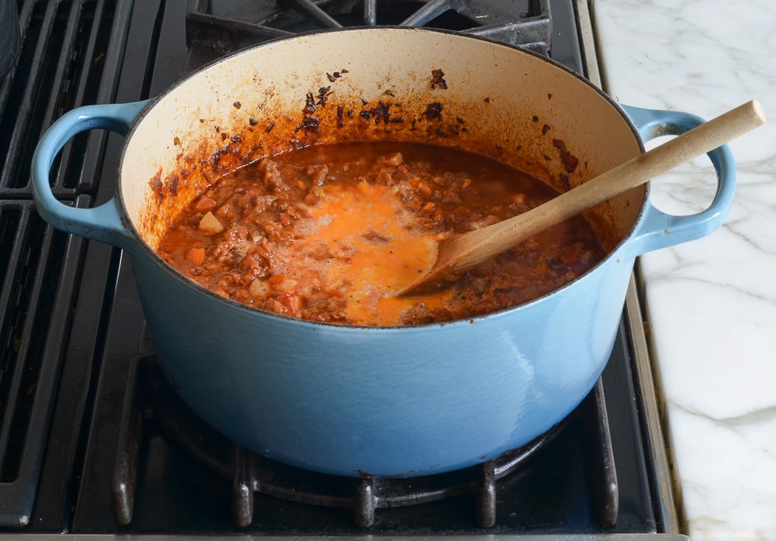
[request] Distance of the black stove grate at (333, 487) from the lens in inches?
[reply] 27.9 inches
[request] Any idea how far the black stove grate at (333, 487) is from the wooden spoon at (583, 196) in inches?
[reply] 7.9 inches
